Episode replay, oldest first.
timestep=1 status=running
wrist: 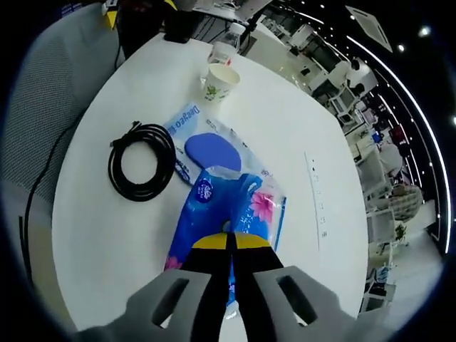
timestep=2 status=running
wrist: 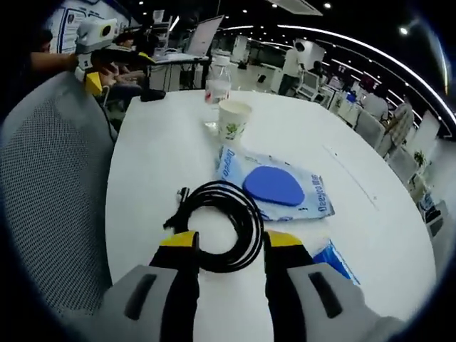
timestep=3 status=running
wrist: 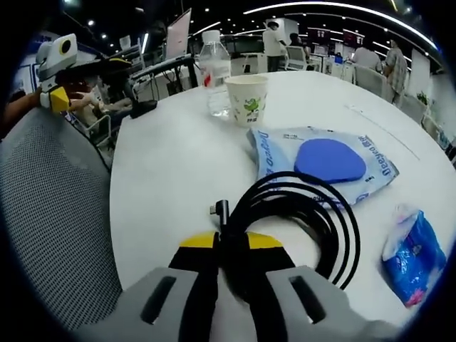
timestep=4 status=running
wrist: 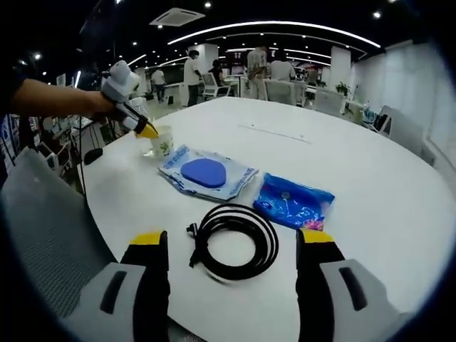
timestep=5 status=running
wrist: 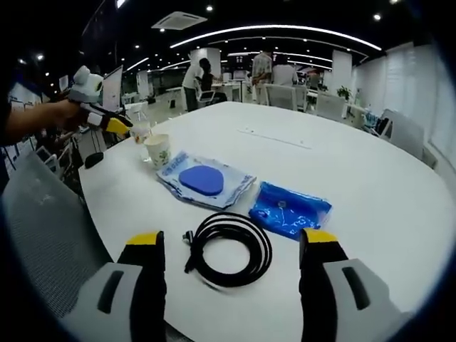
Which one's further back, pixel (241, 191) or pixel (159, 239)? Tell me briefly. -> Pixel (241, 191).
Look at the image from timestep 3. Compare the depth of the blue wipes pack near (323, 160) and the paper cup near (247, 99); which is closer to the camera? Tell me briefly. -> The blue wipes pack is closer.
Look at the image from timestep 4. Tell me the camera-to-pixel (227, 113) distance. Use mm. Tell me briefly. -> 749 millimeters, roughly.
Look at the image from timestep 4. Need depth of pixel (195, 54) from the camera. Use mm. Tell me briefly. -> Around 2882 millimeters.
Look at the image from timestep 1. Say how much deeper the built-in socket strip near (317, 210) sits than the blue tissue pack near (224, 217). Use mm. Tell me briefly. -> That's about 232 millimeters.
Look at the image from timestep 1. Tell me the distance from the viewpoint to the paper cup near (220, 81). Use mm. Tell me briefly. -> Somewhere near 253 millimeters.
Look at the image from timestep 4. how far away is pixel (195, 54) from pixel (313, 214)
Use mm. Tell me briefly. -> Straight line: 4079 millimeters.
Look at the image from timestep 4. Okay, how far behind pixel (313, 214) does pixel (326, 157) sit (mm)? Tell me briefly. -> That's about 173 millimeters.
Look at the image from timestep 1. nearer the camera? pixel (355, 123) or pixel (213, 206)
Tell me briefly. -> That would be pixel (213, 206).
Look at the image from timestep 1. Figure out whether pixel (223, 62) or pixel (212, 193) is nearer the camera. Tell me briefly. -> I'd say pixel (212, 193).
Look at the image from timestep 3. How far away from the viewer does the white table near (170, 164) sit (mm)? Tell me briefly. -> It's 205 millimeters away.
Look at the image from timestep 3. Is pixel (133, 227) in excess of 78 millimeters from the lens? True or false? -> True
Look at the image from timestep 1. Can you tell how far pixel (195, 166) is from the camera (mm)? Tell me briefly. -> The camera is 243 millimeters from pixel (195, 166).
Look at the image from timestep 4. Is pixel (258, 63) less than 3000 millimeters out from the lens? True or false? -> True
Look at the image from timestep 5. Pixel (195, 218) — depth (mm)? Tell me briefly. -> Looks like 252 millimeters.
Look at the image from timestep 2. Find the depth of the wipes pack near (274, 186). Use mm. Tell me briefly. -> 246 millimeters or so.
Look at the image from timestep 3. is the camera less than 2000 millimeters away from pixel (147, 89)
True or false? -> True
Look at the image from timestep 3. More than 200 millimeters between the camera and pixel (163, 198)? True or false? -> False
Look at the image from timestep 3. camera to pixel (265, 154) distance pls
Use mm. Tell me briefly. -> It's roughly 163 millimeters from the lens.
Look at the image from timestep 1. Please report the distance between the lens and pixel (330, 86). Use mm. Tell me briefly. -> About 2576 millimeters.
